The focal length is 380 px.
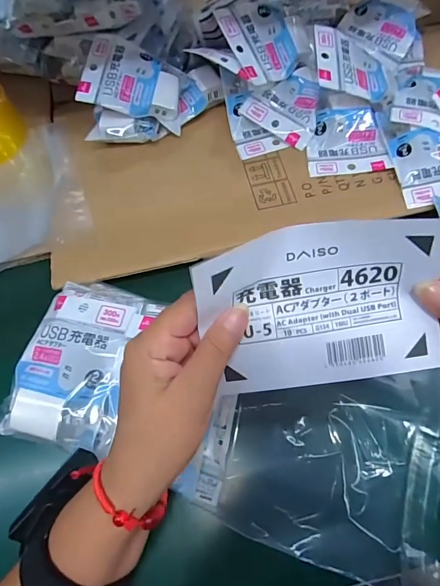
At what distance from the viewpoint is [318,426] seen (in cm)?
35.4

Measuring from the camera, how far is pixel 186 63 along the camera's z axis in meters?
0.525

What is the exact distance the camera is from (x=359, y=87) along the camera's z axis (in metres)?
0.439

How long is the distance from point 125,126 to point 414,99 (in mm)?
350

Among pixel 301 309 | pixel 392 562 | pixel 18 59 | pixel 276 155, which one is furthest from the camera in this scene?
pixel 18 59

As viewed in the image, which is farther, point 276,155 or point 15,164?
point 15,164

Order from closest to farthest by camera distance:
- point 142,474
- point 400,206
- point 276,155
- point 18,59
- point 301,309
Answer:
1. point 142,474
2. point 301,309
3. point 400,206
4. point 276,155
5. point 18,59

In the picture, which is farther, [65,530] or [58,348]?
[58,348]

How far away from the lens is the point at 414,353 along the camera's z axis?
23.7 centimetres

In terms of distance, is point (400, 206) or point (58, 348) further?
point (400, 206)

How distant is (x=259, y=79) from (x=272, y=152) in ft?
0.280

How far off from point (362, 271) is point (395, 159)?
0.279m

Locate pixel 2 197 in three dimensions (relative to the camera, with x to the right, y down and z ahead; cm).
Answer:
(-30.9, -13.5, 53.9)

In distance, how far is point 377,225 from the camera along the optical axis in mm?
210

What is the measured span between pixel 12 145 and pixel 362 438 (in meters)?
0.553

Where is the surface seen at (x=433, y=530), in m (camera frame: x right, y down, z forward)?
(0.176, 0.195, 0.313)

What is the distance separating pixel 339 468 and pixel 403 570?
82 millimetres

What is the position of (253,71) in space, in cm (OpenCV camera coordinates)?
(4.0, -26.1, 45.0)

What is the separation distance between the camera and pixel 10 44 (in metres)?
0.513

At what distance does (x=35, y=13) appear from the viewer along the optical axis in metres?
0.488

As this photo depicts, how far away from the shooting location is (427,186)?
0.427 meters

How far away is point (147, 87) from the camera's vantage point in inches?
18.61
